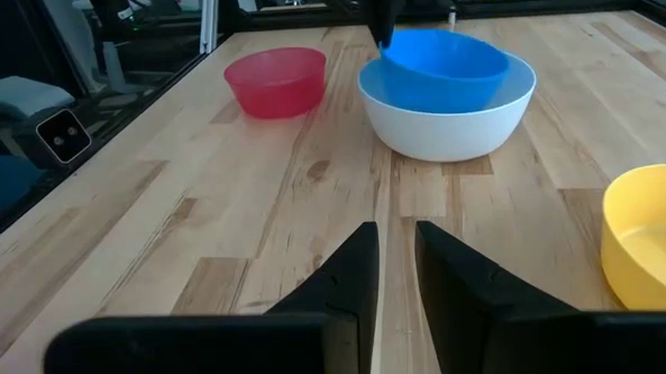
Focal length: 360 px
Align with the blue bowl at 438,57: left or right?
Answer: right
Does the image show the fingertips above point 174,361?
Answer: yes
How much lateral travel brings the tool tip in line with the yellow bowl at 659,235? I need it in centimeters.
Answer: right 19.1 centimeters
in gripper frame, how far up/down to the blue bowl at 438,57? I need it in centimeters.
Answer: up 3.4 centimeters
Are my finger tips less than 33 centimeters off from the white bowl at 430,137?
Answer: yes
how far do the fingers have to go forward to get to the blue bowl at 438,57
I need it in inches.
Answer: 12.4 inches
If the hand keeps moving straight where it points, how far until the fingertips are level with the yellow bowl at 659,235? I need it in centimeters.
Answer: 11.8 centimeters
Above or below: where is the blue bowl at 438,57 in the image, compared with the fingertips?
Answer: above
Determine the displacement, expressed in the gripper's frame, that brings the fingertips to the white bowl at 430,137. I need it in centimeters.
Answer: right 4.8 centimeters, then down 2.5 centimeters, then forward 20.5 centimeters
